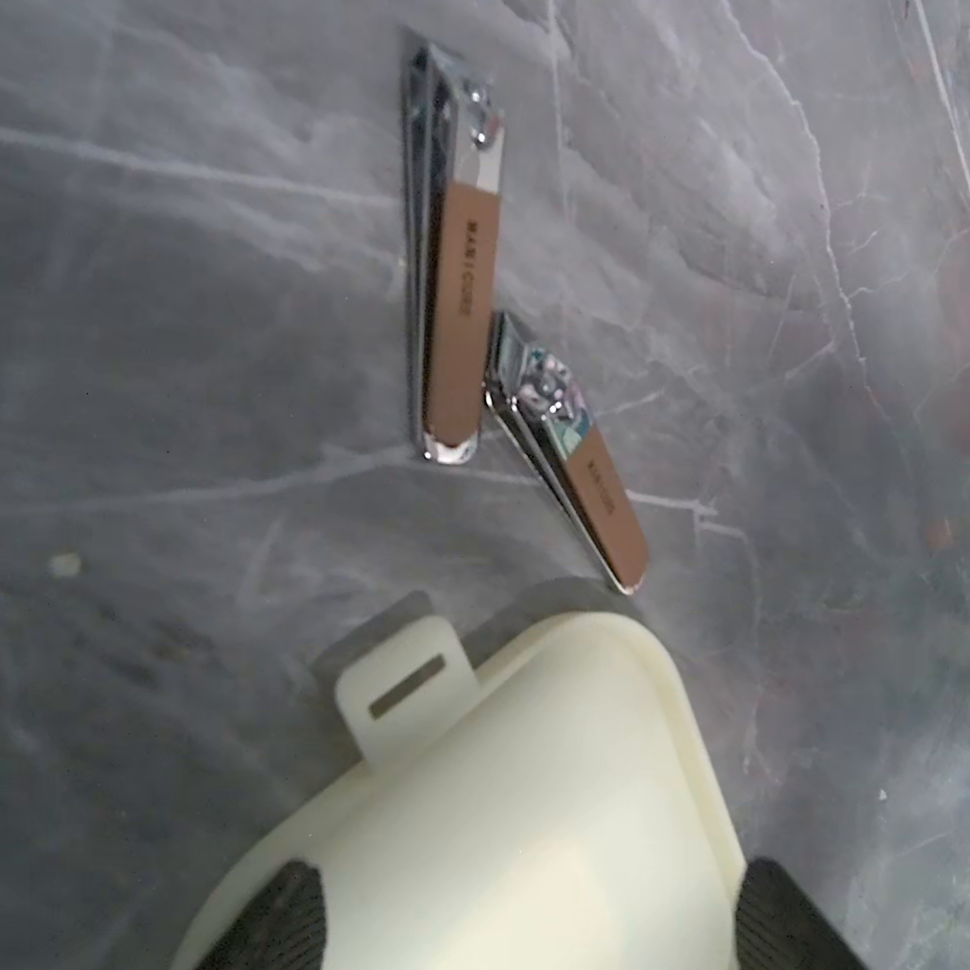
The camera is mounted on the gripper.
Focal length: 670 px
I'm wondering whether the small clipper at [537, 399] is less wide than 1 inch. True or false?
Answer:
true
the depth at the small clipper at [537, 399]? Measure in inches.
Answer:
5 inches
Report the longest visible dimension of the small clipper at [537, 399]. Measure in inches.
Answer:
2 inches
